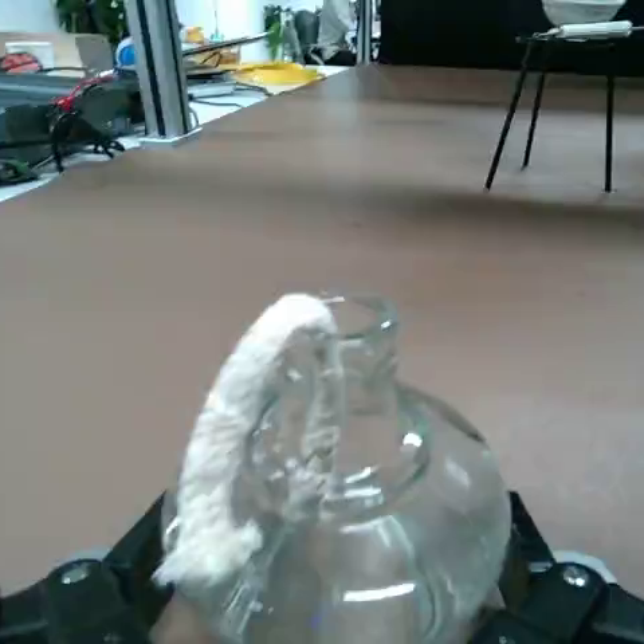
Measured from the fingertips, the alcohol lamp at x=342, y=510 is 0.05 meters away.
